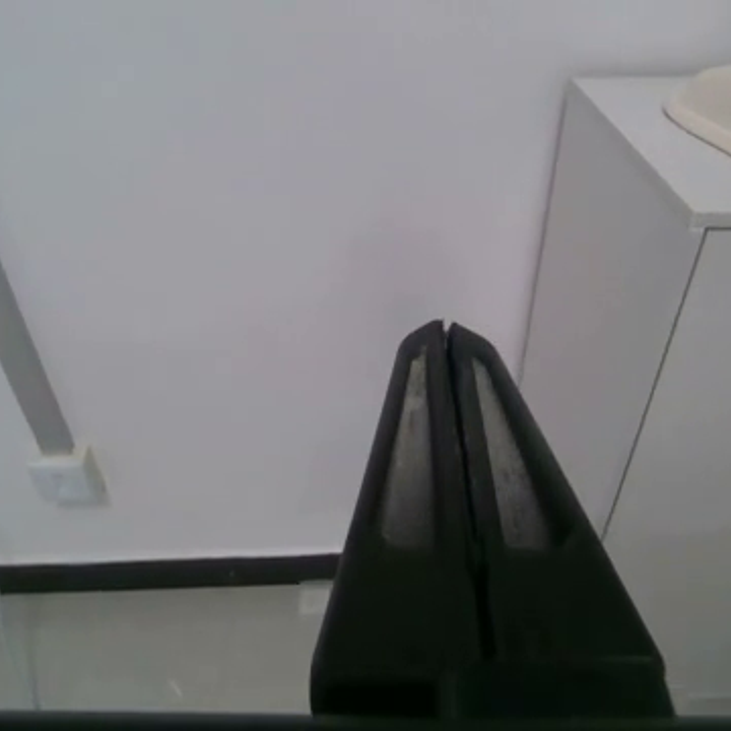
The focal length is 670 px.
How far back from the lens is the white wall socket at (65, 476)?
a. 26.8 centimeters
b. 57.4 centimeters
c. 39.2 centimeters
d. 84.1 centimeters
Answer: d
Is the breadth of the white wall socket at (65, 476) smaller than 6 centimeters?
a. No
b. Yes
Answer: a
